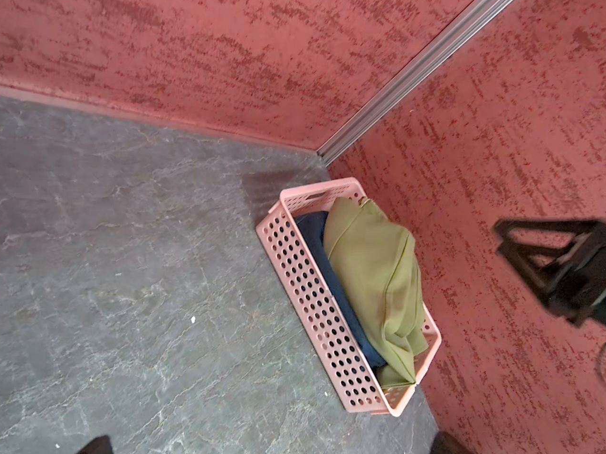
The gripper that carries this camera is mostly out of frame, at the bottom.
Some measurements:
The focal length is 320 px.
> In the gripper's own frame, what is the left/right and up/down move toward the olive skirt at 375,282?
0.145 m to the right, then 0.128 m down.
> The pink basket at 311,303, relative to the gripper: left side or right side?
Right.
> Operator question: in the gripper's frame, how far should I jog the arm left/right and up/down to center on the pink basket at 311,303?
0.061 m to the right, then 0.173 m down.
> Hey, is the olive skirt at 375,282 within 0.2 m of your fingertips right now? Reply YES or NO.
NO.
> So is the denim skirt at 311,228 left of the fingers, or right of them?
Right.
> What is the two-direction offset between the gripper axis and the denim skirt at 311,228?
0.063 m to the right, then 0.082 m down.
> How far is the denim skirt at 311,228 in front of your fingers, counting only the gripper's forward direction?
Approx. 0.405 m.
